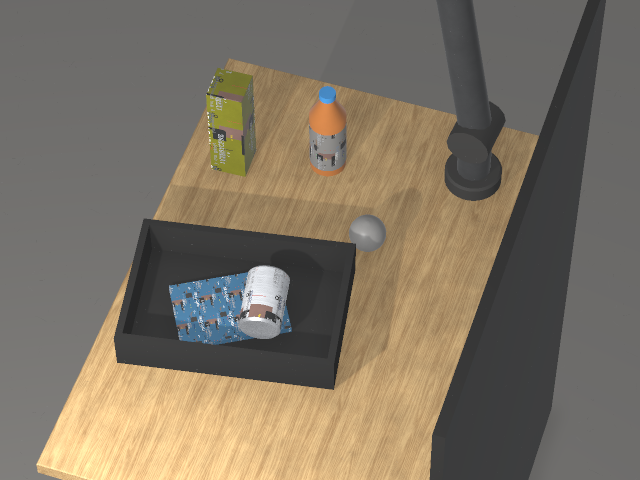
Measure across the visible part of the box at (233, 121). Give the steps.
Real size: about 8.8 cm
Edge pixels: (208, 123), (254, 121)
Apparent size = sqrt((254 - 208)^2 + (123 - 121)^2) = 46 px
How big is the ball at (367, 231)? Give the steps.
Real size: about 6.4 cm
Edge pixels: (367, 215), (367, 251)
Apparent size = 251 - 215 = 36 px
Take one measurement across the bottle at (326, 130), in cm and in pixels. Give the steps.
Real size: about 6.5 cm
Edge pixels: (309, 130), (345, 130)
Apparent size = 345 - 309 = 36 px
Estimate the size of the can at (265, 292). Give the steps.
Real size: about 12.5 cm
Edge pixels: (257, 337), (271, 266)
Apparent size = sqrt((271 - 257)^2 + (337 - 266)^2) = 72 px
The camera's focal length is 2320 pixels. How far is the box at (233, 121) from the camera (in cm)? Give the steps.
Distance from the camera = focal length * real size / apparent size = 2320 * 8.8 / 46 = 443.8 cm
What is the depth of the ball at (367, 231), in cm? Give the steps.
Distance from the camera = focal length * real size / apparent size = 2320 * 6.4 / 36 = 412.4 cm
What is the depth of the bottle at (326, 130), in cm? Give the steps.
Distance from the camera = focal length * real size / apparent size = 2320 * 6.5 / 36 = 418.9 cm
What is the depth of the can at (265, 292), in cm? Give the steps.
Distance from the camera = focal length * real size / apparent size = 2320 * 12.5 / 72 = 402.8 cm
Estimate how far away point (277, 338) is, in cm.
404.3
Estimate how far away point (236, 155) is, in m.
4.217
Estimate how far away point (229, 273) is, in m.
4.127
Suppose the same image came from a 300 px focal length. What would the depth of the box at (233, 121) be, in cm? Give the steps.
Distance from the camera = focal length * real size / apparent size = 300 * 8.8 / 46 = 57.4 cm
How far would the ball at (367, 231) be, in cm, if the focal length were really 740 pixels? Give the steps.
Distance from the camera = focal length * real size / apparent size = 740 * 6.4 / 36 = 131.6 cm
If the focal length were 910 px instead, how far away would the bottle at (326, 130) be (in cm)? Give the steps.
Distance from the camera = focal length * real size / apparent size = 910 * 6.5 / 36 = 164.3 cm
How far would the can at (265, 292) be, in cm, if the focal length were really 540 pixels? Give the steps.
Distance from the camera = focal length * real size / apparent size = 540 * 12.5 / 72 = 93.8 cm
